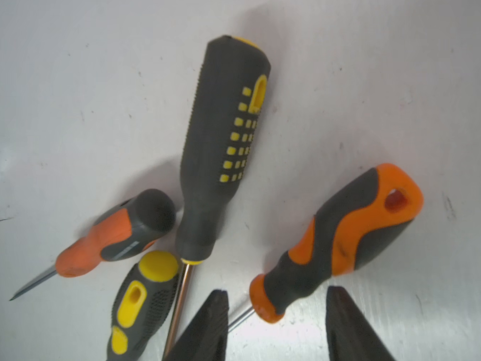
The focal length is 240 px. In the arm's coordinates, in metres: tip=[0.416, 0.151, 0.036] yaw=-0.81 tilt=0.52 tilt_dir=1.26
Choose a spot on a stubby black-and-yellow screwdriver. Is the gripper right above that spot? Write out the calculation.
Stubby black-and-yellow screwdriver: at (236, 67)
Where the gripper would land: (266, 286)
Gap right in the picture ≈ -0.008 m
Gap up in the picture ≈ 0.083 m
Picture right, in the arm's axes = (cos(yaw), sin(yaw)) = (cos(-0.81), sin(-0.81)) = (0.689, -0.724)
Picture up, in the arm's axes = (-sin(yaw), cos(yaw)) = (0.724, 0.689)
Move = gap right × picture right + gap up × picture up = -0.008 × (0.689, -0.724) + 0.083 × (0.724, 0.689) = (0.055, 0.063) m
Target = tip + move = (0.416, 0.151) + (0.055, 0.063) = (0.471, 0.214) m
Distance to move = √(0.055² + 0.063²) = 0.084 m
Lined up (within 0.02 m)? 0.084 ≥ 0.02, so no
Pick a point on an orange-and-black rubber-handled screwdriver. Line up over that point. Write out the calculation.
Orange-and-black rubber-handled screwdriver: at (369, 211)
Where the gripper would land: (266, 286)
Gap right in the picture ≈ 0.039 m
Gap up in the picture ≈ 0.035 m
Picture right, in the arm's axes = (cos(yaw), sin(yaw)) = (cos(-0.81), sin(-0.81)) = (0.689, -0.724)
Picture up, in the arm's axes = (-sin(yaw), cos(yaw)) = (0.724, 0.689)
Move = gap right × picture right + gap up × picture up = 0.039 × (0.689, -0.724) + 0.035 × (0.724, 0.689) = (0.052, -0.004) m
Target = tip + move = (0.416, 0.151) + (0.052, -0.004) = (0.468, 0.147) m
Distance to move = √(0.052² + (-0.004)²) = 0.052 m
Lined up to begin with (within 0.02 m)? 0.052 ≥ 0.02, so no
